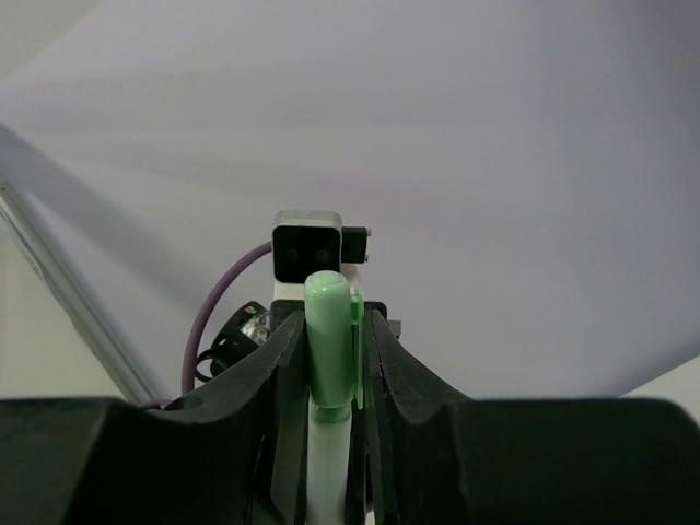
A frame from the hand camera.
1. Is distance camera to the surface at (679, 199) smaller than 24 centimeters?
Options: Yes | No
No
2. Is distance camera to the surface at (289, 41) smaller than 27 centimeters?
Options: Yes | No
No
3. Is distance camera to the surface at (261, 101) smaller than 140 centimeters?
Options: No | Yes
Yes
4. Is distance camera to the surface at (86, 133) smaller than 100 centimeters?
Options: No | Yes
Yes
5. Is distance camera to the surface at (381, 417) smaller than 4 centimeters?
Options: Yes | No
No
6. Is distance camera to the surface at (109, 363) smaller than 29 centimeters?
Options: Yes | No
No
